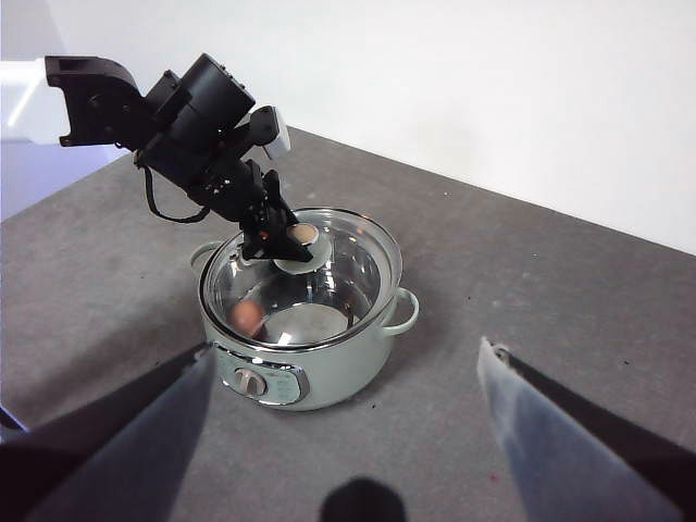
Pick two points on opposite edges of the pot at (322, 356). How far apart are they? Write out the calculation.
Physical span ≈ 22.6 cm
Edge pixels: (211, 344), (399, 277)
Span in pixels = √((399 - 211)² + (344 - 277)²) = 200 px
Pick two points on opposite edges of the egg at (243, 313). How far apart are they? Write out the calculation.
Physical span ≈ 4.6 cm
Edge pixels: (234, 304), (259, 329)
Span in pixels = √((259 - 234)² + (329 - 304)²) = 35 px
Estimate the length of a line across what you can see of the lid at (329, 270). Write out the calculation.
Physical span ≈ 23.7 cm
Edge pixels: (212, 319), (396, 243)
Span in pixels = √((396 - 212)² + (319 - 243)²) = 199 px
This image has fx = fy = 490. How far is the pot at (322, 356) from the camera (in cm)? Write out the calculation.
Depth = focal length · physical span / span in pixels = 490 · 22.6 / 200 = 55.4 cm
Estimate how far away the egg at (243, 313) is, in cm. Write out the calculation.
Depth = focal length · physical span / span in pixels = 490 · 4.6 / 35 = 64.4 cm
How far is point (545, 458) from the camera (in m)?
0.100
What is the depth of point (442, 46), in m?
0.848
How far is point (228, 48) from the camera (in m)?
1.096
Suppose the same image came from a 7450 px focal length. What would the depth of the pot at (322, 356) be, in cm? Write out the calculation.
Depth = focal length · physical span / span in pixels = 7450 · 22.6 / 200 = 841.9 cm
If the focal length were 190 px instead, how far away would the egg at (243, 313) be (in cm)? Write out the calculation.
Depth = focal length · physical span / span in pixels = 190 · 4.6 / 35 = 25.0 cm
